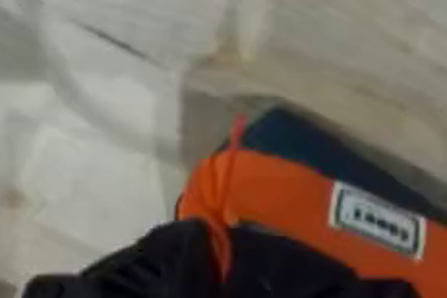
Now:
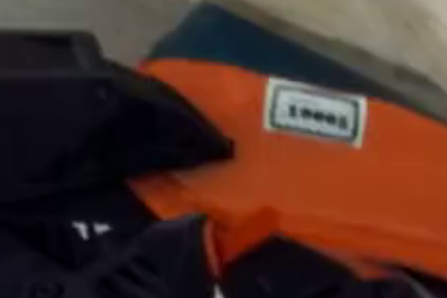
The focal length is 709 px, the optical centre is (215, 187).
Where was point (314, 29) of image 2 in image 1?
[374, 149]
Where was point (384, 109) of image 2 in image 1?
[440, 239]
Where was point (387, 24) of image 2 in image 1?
out of view
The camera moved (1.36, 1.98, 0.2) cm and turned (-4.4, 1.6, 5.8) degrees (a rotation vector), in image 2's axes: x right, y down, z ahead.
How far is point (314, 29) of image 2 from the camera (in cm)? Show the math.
Match in image 1: (374, 149)
Lens distortion: small
With the camera's turn undone = (374, 149) rotated by (4.4, -1.6, -5.8) degrees = (347, 80)
Disparity in y = 80 - 29 = 51 px
Pixels from centre = 80 - 187 = -107 px
Depth = (focal length * move down - pixels from centre * move ahead) / disparity = (709 * 1.98 - (-107) * 0.2) / 51 = (1403.82 - (-21.4)) / 51 = 1425.22 / 51 = 27.9 cm
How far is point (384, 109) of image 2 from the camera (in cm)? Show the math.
Match in image 1: (440, 239)
Lens distortion: small
With the camera's turn undone = (440, 239) rotated by (4.4, -1.6, -5.8) degrees = (419, 163)
Disparity in y = 163 - 109 = 54 px
Pixels from centre = 163 - 187 = -24 px
Depth = (focal length * move down - pixels from centre * move ahead) / disparity = (709 * 1.98 - (-24) * 0.2) / 54 = (1403.82 - (-4.8)) / 54 = 1408.62 / 54 = 26.1 cm
